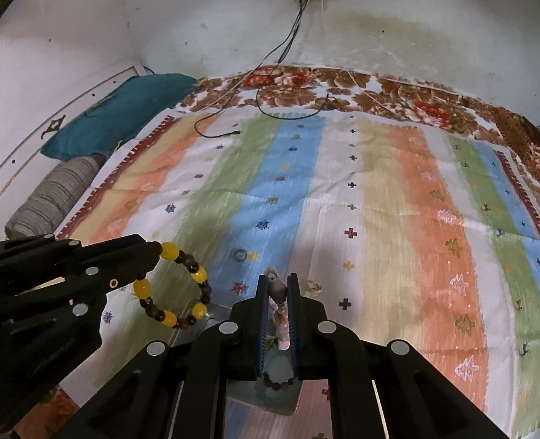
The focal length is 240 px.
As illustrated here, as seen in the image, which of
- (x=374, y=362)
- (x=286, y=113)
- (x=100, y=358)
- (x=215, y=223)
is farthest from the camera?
(x=286, y=113)

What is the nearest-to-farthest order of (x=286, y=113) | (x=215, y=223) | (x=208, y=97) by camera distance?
(x=215, y=223) < (x=286, y=113) < (x=208, y=97)

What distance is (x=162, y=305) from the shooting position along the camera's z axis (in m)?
0.290

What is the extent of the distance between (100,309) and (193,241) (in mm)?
303

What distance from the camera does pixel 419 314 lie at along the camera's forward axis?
0.243m

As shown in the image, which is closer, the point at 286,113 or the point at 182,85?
the point at 286,113

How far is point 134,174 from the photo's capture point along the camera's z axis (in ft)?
1.795

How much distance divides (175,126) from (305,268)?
672 mm

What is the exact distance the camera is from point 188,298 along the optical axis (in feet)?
0.979

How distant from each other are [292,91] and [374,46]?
1.281 feet

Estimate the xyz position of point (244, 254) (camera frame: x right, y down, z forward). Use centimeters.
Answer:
(-3.8, 5.2, 34.5)

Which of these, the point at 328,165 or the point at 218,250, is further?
the point at 328,165

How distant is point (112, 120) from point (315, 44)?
81.3 centimetres

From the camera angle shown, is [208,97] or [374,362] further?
[208,97]

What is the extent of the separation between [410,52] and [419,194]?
69.2 centimetres

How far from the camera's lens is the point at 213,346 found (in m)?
0.066

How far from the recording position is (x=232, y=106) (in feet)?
2.450

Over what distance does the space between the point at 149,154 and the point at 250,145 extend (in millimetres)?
312

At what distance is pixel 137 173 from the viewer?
21.58 inches

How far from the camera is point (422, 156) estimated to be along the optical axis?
18.63 inches

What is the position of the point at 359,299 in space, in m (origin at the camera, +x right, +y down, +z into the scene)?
(0.114, 0.102, 0.272)

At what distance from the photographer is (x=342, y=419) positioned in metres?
0.039

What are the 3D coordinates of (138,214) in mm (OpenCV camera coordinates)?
(-269, -12, 427)
